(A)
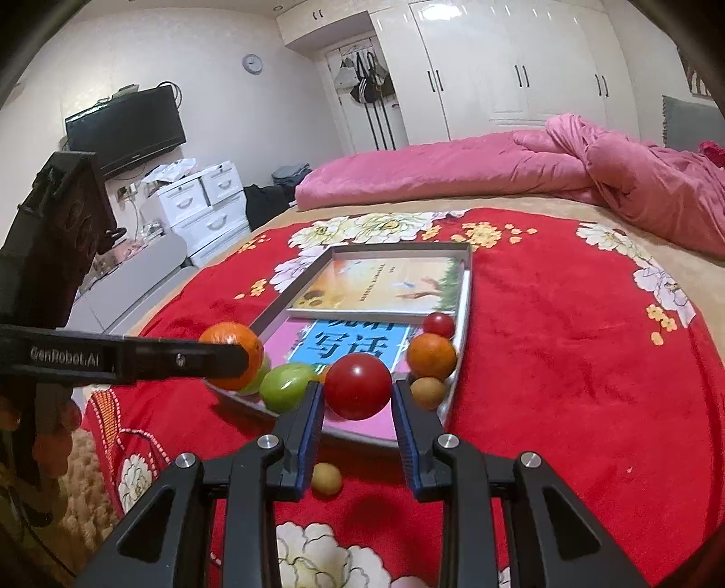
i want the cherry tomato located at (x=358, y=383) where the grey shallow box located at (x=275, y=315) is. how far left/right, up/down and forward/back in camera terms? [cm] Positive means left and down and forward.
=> 10.5, -2.8, 23.0
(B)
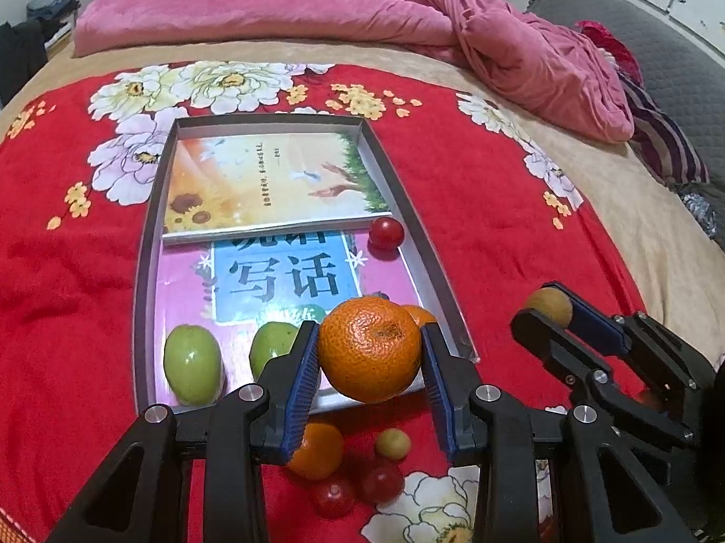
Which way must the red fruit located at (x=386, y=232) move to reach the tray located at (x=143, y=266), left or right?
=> left
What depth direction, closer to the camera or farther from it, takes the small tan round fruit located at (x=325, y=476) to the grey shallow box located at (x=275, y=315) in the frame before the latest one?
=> farther
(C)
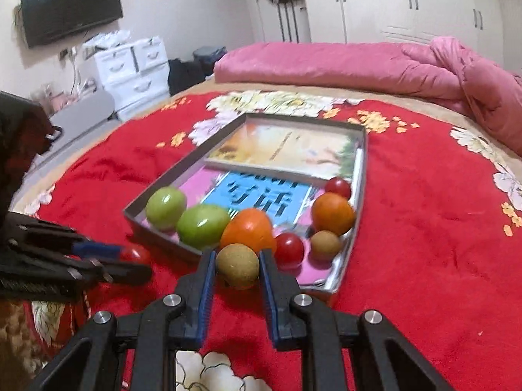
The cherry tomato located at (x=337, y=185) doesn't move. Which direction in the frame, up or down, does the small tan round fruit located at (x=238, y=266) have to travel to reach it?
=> up
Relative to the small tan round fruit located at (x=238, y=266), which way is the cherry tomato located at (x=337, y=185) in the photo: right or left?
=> right
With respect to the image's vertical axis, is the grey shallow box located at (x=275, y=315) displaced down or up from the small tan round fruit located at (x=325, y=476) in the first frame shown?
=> up
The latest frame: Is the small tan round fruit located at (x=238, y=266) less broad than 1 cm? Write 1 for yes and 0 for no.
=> 0
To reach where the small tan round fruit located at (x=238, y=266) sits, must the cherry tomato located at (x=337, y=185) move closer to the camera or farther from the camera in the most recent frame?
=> closer
